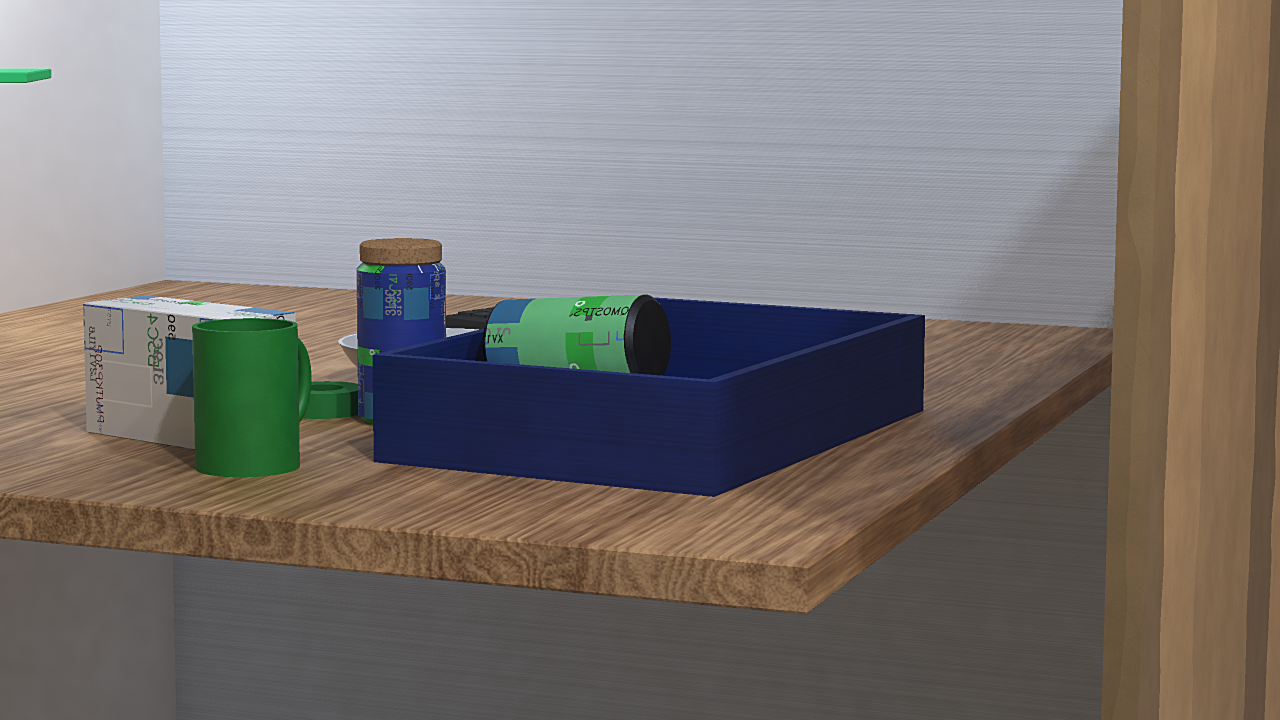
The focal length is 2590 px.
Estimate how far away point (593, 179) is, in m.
2.656
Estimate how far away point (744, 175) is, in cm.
259.7
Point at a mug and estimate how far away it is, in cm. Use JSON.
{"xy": [248, 396], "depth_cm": 172.4}
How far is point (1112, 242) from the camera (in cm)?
247.2
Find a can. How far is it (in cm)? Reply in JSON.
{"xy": [580, 333], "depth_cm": 181.1}
